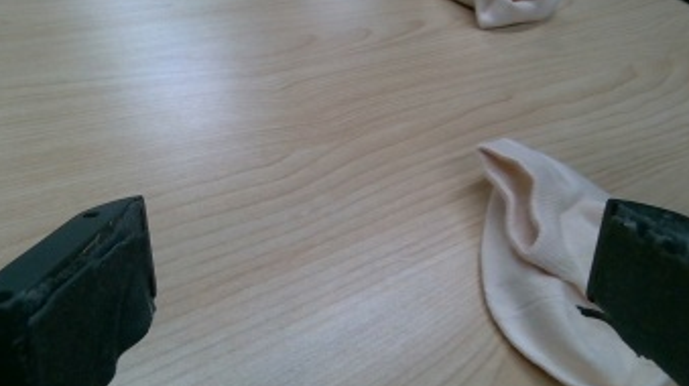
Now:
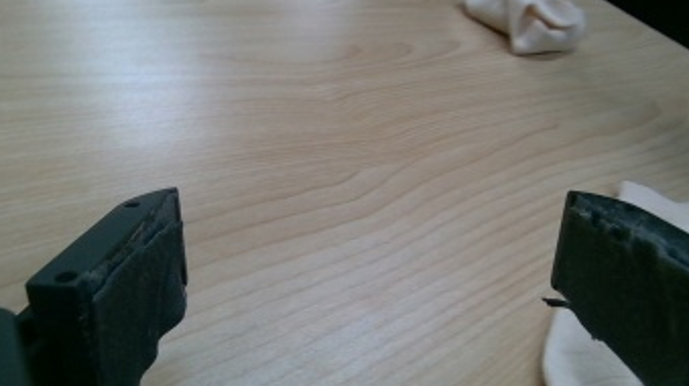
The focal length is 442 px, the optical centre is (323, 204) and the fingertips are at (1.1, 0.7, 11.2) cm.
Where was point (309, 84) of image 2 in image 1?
[259, 75]
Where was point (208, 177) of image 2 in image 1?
[152, 165]
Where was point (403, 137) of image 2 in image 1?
[342, 118]
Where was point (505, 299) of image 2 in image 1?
[415, 261]
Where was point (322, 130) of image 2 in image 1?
[263, 117]
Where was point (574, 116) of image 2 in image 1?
[532, 87]
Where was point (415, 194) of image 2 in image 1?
[343, 170]
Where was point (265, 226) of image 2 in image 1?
[194, 204]
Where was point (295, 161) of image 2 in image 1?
[232, 147]
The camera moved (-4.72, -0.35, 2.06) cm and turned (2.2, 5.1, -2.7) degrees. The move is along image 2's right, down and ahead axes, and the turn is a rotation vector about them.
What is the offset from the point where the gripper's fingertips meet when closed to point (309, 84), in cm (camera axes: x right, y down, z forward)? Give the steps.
Same point in image 1: (259, 75)
Lens distortion: small
Without the rotation = (259, 75) rotated by (-2.2, -5.1, 2.7) degrees = (225, 87)
Disparity in x = 225 - 309 = -84 px
Pixels from centre = 225 - 323 = -98 px
Depth = (focal length × move right - pixels from centre × move ahead) / disparity = (442 × (-4.72) - (-98) × 2.06) / (-84) = (-2086.24 - (-201.88)) / (-84) = -1884.36 / (-84) = 22.4 cm
Right of the camera = (x - centre x) × depth / focal length = (309 - 323) × 22.4 / 442 = -0.7 cm
Down from the camera = (y - centre y) × depth / focal length = (84 - 204) × 22.4 / 442 = -6.1 cm
From the fingertips = (right, down, depth) - fingertips = (-0.7, -6.1, 22.4) - (1.1, 0.7, 11.2) = (-1.8, -6.8, 11.2) cm
Between the fingers? no
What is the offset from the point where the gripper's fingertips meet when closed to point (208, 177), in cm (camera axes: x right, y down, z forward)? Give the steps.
Same point in image 1: (152, 165)
Lens distortion: small
Without the rotation = (152, 165) rotated by (-2.2, -5.1, 2.7) degrees = (107, 172)
Disparity in x = 107 - 208 = -101 px
Pixels from centre = 107 - 323 = -216 px
Depth = (focal length × move right - pixels from centre × move ahead) / disparity = (442 × (-4.72) - (-216) × 2.06) / (-101) = (-2086.24 - (-444.96)) / (-101) = -1641.28 / (-101) = 16.3 cm
Right of the camera = (x - centre x) × depth / focal length = (208 - 323) × 16.3 / 442 = -4.2 cm
Down from the camera = (y - centre y) × depth / focal length = (177 - 204) × 16.3 / 442 = -1.0 cm
From the fingertips = (right, down, depth) - fingertips = (-4.2, -1.0, 16.3) - (1.1, 0.7, 11.2) = (-5.3, -1.7, 5.1) cm
Between the fingers? no
